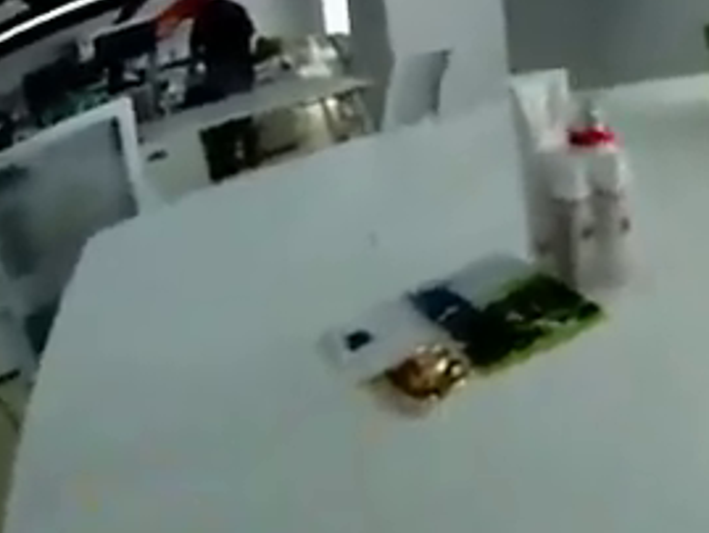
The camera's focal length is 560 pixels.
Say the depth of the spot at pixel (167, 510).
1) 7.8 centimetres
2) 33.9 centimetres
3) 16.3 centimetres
2
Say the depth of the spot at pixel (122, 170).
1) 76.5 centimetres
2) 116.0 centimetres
2
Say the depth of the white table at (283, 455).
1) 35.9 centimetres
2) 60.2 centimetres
1
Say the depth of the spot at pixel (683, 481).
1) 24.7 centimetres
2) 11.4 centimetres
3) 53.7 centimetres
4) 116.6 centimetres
1
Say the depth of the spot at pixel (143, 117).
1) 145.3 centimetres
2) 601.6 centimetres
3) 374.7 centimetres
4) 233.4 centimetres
3
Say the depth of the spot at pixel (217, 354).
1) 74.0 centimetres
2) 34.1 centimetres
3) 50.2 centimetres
3
